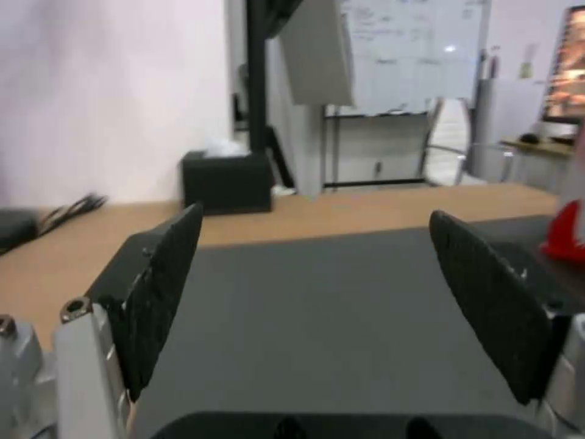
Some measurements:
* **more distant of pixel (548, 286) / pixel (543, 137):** pixel (543, 137)
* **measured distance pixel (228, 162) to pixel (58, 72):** 41.5 cm
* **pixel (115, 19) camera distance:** 64.7 cm
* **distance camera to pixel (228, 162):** 63.6 cm
